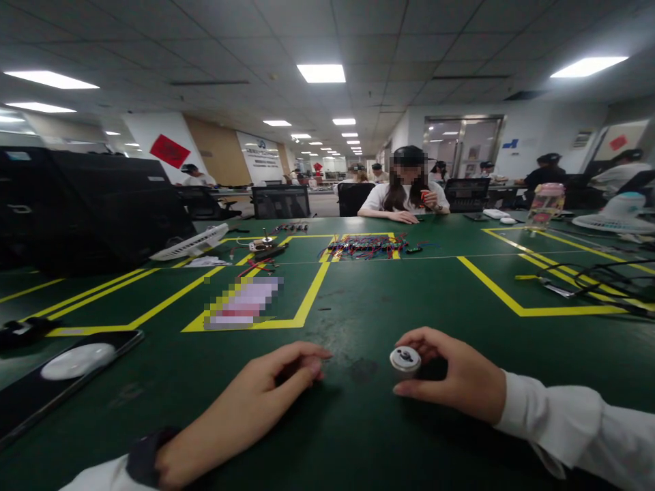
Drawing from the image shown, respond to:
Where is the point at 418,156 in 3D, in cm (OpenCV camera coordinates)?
(46.9, -61.7, 101.3)

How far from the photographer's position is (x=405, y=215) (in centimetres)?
92.4

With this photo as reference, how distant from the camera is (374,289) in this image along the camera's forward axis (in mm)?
434

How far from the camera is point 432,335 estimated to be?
21.9 cm

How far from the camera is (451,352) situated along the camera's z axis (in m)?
0.196

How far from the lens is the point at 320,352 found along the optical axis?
0.803 feet

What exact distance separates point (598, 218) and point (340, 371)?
1124mm

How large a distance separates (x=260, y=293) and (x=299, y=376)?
259mm

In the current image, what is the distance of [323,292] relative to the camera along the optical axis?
1.479 ft

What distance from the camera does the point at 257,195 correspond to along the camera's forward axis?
2036mm

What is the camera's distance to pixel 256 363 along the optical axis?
0.228m

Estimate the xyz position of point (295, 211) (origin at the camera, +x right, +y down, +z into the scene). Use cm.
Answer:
(-55.2, -86.2, 414.8)

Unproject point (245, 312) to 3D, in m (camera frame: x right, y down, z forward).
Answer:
(-0.140, 0.157, 0.419)

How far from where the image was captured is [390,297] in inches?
15.71
